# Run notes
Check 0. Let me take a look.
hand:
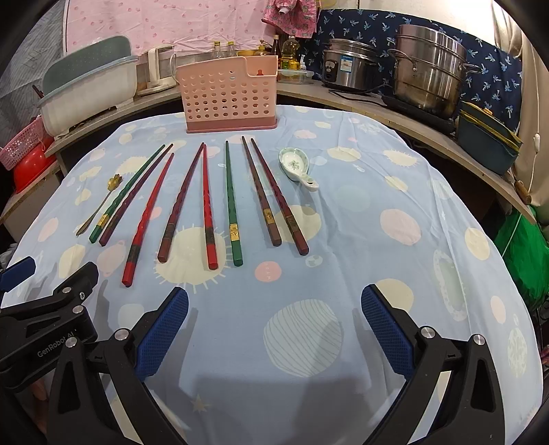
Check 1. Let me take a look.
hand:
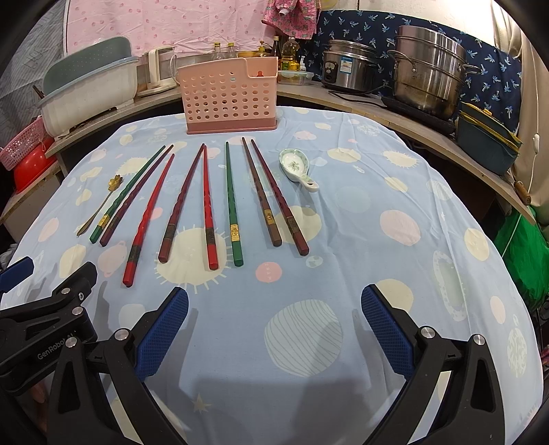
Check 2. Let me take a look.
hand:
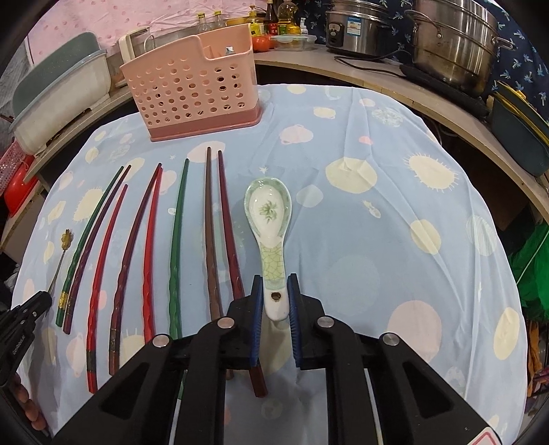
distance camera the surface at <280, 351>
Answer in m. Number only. 0.116
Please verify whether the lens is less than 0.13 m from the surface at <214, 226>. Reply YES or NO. NO
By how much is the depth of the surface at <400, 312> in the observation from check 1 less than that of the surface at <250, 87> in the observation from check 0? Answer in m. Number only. 0.234
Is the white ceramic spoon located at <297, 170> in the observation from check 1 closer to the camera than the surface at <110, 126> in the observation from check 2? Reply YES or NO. YES
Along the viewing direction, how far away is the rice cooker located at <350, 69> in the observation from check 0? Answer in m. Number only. 0.670
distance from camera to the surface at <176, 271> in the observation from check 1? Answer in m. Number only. 0.151
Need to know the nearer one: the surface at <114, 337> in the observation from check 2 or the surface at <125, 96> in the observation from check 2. surface at <114, 337> in the observation from check 2
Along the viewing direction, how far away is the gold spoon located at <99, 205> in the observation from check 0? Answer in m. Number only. 0.210
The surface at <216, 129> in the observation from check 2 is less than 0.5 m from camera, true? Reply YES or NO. YES
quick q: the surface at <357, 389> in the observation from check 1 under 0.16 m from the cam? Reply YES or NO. YES
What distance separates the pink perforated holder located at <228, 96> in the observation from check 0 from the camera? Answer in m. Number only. 0.323
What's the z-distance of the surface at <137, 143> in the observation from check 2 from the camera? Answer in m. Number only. 0.288
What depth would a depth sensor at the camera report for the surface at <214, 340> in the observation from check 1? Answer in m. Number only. 0.115
